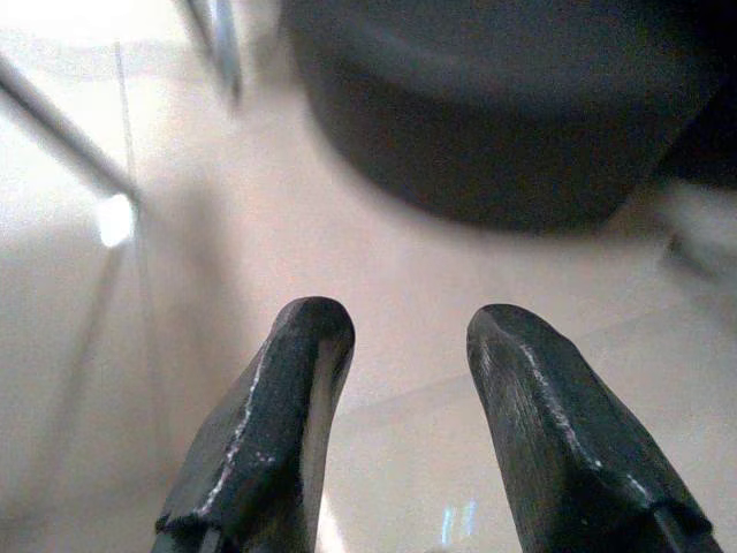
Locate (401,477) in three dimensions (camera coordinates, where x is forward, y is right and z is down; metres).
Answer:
(0.601, 0.038, 0.257)

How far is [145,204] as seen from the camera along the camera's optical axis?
2.706 feet

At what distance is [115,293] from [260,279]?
0.771 feet

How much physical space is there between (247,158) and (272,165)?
5.1cm

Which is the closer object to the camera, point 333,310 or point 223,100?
point 333,310

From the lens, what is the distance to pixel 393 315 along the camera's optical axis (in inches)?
28.30

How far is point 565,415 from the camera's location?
0.062 metres

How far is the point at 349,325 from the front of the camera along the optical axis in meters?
0.100

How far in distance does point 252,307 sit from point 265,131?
0.348m

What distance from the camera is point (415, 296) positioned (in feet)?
2.414

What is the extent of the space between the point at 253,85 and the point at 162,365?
564 mm

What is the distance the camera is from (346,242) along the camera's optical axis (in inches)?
30.96

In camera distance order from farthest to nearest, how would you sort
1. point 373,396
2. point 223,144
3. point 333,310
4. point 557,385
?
point 223,144 → point 373,396 → point 333,310 → point 557,385

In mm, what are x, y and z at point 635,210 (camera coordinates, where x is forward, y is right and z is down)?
(837, 470, -118)

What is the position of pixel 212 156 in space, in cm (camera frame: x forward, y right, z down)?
(86.1, -29.2, -22.0)

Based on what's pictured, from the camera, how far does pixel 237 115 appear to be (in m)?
0.896

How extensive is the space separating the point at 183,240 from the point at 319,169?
26.3 centimetres

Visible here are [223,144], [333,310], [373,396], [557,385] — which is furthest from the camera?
[223,144]

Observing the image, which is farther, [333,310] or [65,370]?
[65,370]

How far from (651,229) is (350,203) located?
1.736ft

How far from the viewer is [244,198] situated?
2.699 ft

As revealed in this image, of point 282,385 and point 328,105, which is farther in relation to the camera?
point 328,105

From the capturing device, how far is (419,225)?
802 millimetres
